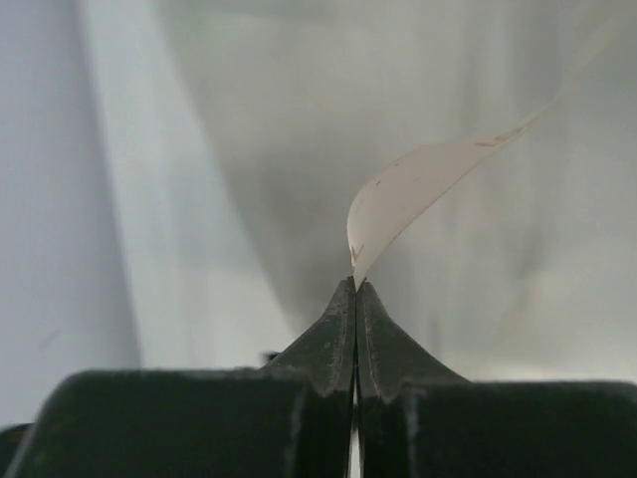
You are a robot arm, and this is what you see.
Which is farther out, pixel 288,187 or pixel 326,19?
Answer:
pixel 288,187
Which is at a greater distance from the camera, pixel 383,435 or pixel 428,323?
Answer:
pixel 428,323
Report the depth value at pixel 288,354. (in cm)
Answer:
roughly 8.6 centimeters
Estimate the distance between the camera and pixel 453,285. (in cm)
Answer:
roughly 25.5 centimeters
Is pixel 567,260 less than 40 centimeters from the camera? Yes or no?
Answer:
yes
